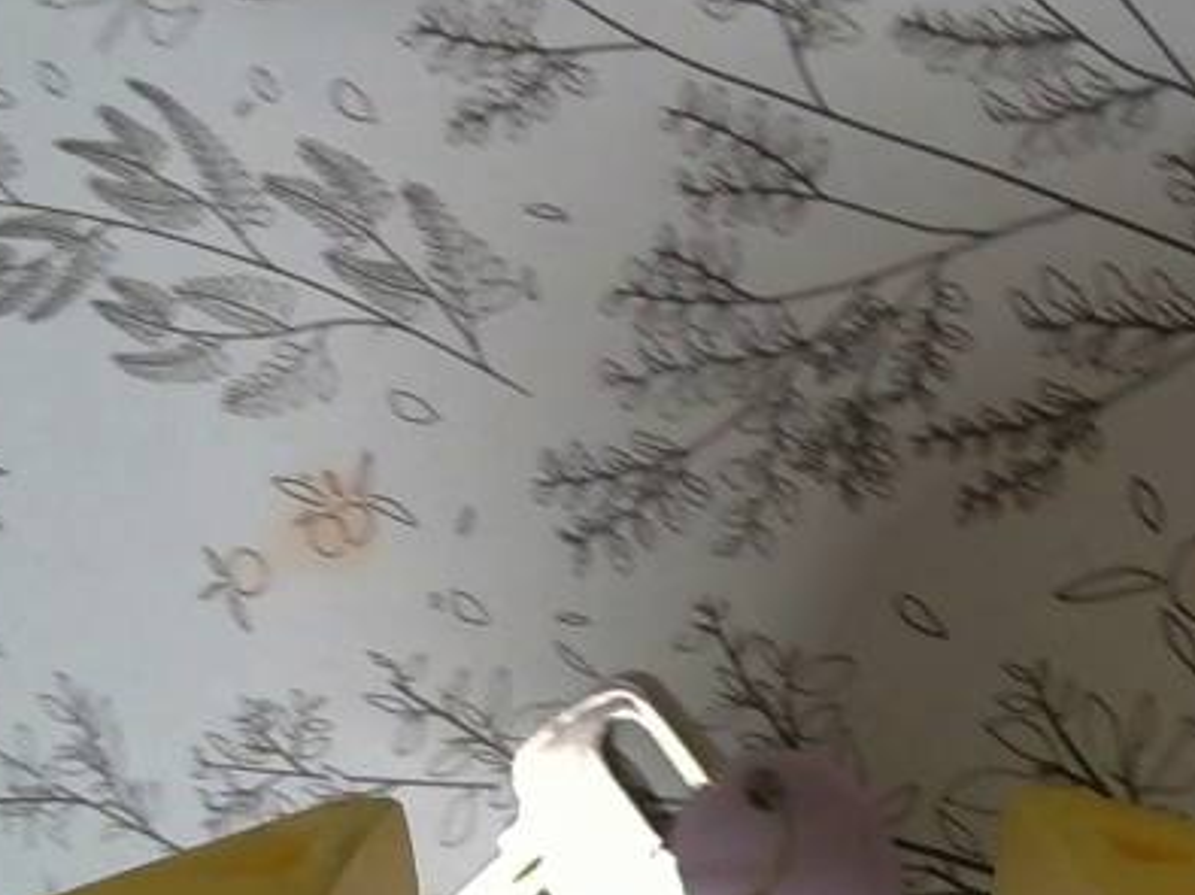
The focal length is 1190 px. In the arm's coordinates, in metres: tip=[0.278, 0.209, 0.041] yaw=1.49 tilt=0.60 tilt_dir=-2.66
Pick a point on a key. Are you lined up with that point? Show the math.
Key: pixel (574, 826)
Spot straight below the gripper: (800, 763)
Error right in the image ≈ -0.025 m
Error up in the image ≈ -0.008 m
Image right, in the arm's axes = (cos(yaw), sin(yaw)) = (cos(1.49), sin(1.49)) = (0.081, 0.997)
Image up, in the arm's axes = (-sin(yaw), cos(yaw)) = (-0.997, 0.081)
Move = error right * image right + error up * image up = -0.025 * (0.081, 0.997) + (-0.008) * (-0.997, 0.081) = (0.006, -0.026) m
Goal = tip + move = (0.278, 0.209) + (0.006, -0.026) = (0.284, 0.183) m
Distance to move = sqrt(0.006^2 + (-0.026)^2) = 0.027 m
Lined up (within 0.02 m)? 0.027 >= 0.02, so no
